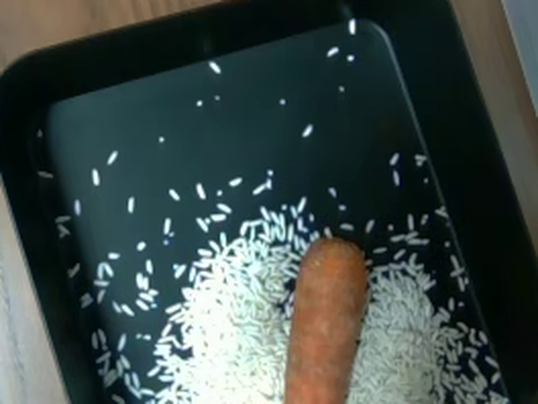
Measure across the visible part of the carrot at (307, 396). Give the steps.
Physical size ≈ 2.4 cm
Opposite edges: (287, 394), (345, 402)
Size in pixels = √((345 − 287)² + (402 − 394)²) = 59 px
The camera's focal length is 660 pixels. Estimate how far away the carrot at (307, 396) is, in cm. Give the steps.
Distance = focal length × physical size ÷ size in pixels = 660 × 2.4 ÷ 59 = 26.8 cm
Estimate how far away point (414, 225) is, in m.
0.292
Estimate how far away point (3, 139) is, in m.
0.252
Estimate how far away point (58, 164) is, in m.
0.275
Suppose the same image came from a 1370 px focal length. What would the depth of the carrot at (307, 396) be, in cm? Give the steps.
Distance = focal length × physical size ÷ size in pixels = 1370 × 2.4 ÷ 59 = 55.7 cm
